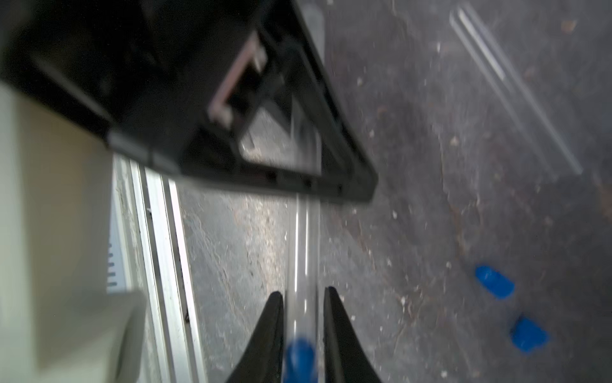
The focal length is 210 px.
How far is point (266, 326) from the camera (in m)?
0.07
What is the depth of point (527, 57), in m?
0.17
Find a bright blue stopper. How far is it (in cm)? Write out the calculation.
Position in the image: (530, 337)
Edges: (518, 347), (536, 325)
Span in pixels = √((536 − 518)² + (347 − 325)²) = 28 px
Physical span ≈ 2.2 cm
Distance = focal length × physical span ÷ span in pixels = 210 × 2.2 ÷ 28 = 16.5 cm
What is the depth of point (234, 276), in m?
0.23
